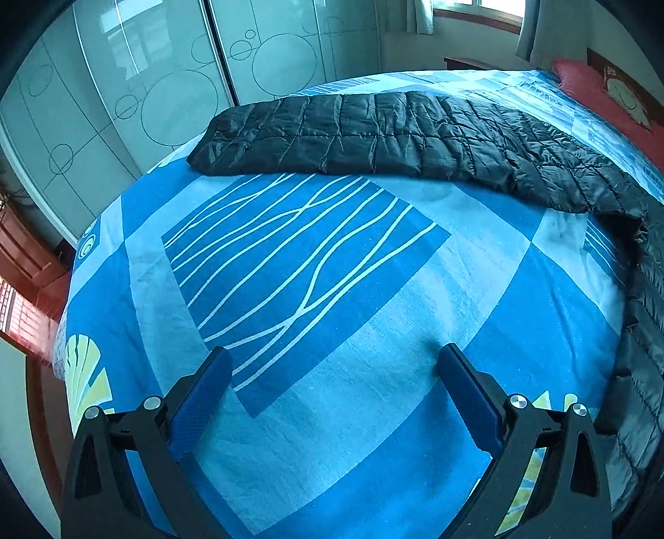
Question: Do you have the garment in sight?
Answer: yes

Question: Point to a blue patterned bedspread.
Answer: x=373, y=331

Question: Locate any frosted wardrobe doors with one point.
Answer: x=174, y=91

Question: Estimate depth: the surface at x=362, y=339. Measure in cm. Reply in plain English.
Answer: 11.6 cm from the camera.

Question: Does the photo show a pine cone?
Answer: no

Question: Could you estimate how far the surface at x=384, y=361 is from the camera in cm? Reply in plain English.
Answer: Roughly 11.0 cm from the viewpoint.

